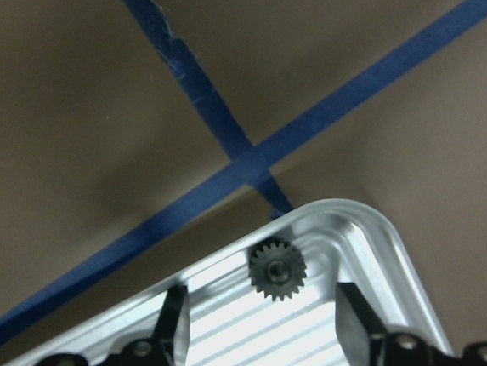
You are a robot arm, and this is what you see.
Is the gear seen at (276,263) left or right of the gripper, and by how much, in meters? Tell me briefly.
Answer:
I'd say 0.005 meters right.
What is the depth value of the gear seen at (276,263), in meters? Tell me briefly.
Answer:
It's roughly 0.150 meters from the lens.
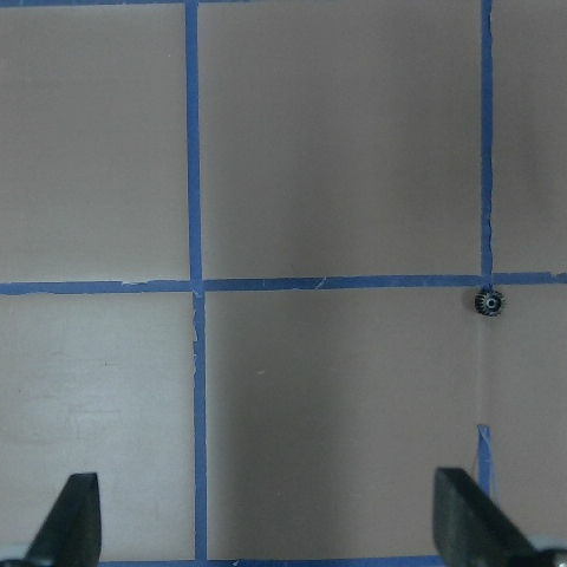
Is the small black toothed bearing gear seen at (489,300) left or right of the gripper, and by how much, in meters? Tell me briefly.
Answer:
I'd say 0.208 meters right.
What is the depth value of the small black toothed bearing gear seen at (489,300), in meters? Tell me briefly.
Answer:
It's roughly 0.454 meters from the lens.
